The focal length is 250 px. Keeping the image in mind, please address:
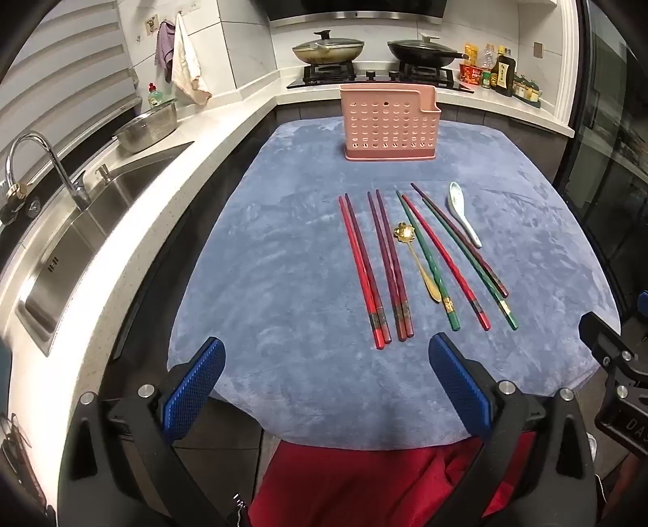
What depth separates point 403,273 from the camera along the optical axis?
0.941 ft

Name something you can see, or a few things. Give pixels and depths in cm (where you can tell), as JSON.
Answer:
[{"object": "gold spoon", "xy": [418, 259], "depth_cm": 29.6}, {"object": "steel sink", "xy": [82, 226]}, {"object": "white ceramic spoon", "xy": [459, 214], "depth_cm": 32.5}, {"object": "pink perforated utensil holder", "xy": [389, 121], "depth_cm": 38.2}, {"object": "metal colander", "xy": [150, 125], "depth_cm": 56.7}, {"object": "blue cloth-covered table", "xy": [262, 283], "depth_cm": 30.1}]

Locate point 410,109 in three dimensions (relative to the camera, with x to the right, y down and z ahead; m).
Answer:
(0.152, -0.271, 0.360)

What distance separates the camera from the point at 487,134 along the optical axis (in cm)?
52.5

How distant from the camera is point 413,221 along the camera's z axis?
0.333 meters

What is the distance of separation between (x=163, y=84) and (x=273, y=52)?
2.235 feet

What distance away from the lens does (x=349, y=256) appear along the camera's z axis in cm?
31.1

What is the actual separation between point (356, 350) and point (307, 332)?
2.15 inches

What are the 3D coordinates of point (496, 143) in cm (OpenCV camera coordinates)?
(45.8, -31.8, 49.1)

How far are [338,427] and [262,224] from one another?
0.967 ft

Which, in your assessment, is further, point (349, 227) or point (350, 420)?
point (349, 227)

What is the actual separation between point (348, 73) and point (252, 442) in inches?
57.67

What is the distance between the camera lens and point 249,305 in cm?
28.4

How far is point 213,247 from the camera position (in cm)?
35.3

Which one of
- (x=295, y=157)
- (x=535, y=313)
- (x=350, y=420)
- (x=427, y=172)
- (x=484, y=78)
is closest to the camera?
(x=350, y=420)

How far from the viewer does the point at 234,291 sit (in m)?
0.299

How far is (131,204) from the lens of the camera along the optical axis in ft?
1.186

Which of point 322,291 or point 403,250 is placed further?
point 403,250
